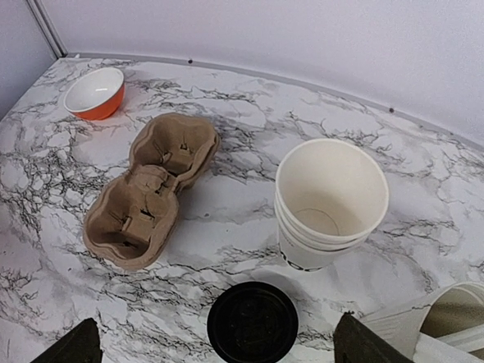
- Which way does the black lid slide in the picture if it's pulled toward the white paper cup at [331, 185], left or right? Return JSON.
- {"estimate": "right"}
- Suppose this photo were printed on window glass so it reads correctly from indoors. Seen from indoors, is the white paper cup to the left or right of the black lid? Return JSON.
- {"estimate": "right"}
